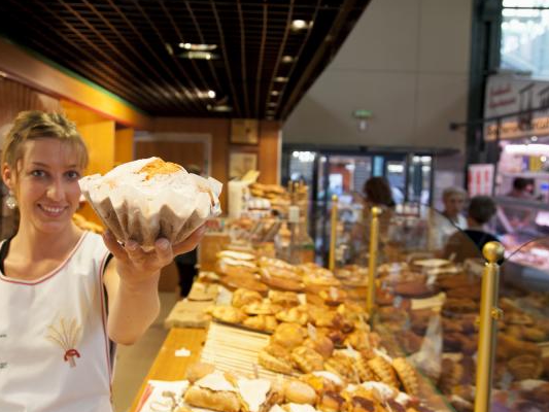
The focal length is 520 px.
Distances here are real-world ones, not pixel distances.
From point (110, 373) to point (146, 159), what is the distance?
71 cm

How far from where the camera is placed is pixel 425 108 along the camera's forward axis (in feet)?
36.4

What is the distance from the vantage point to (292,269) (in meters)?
2.86

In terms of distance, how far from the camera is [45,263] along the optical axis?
128 cm

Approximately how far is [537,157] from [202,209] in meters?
8.06

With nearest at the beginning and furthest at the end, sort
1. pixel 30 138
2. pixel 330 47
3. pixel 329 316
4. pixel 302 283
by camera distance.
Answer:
pixel 30 138 < pixel 329 316 < pixel 302 283 < pixel 330 47

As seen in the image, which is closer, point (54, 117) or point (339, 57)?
point (54, 117)

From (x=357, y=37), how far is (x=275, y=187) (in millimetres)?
6392

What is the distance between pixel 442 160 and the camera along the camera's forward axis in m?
11.3

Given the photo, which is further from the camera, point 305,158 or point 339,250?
point 305,158

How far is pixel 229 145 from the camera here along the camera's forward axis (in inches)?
334

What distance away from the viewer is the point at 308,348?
1904 millimetres

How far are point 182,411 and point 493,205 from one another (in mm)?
3118

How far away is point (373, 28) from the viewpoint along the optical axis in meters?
11.0

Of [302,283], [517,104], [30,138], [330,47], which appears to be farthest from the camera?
[517,104]

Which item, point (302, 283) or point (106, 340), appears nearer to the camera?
point (106, 340)

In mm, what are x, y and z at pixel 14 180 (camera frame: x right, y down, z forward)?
(-606, -59, 1194)

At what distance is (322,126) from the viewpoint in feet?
35.9

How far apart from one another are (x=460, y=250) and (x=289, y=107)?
4.89 m

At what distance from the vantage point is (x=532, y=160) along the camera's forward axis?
7881mm

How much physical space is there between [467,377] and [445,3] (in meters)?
10.9

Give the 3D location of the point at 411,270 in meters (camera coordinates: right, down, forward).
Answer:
(0.66, 0.31, 2.54)

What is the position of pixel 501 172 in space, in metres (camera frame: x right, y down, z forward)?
(3.72, -0.55, 8.65)
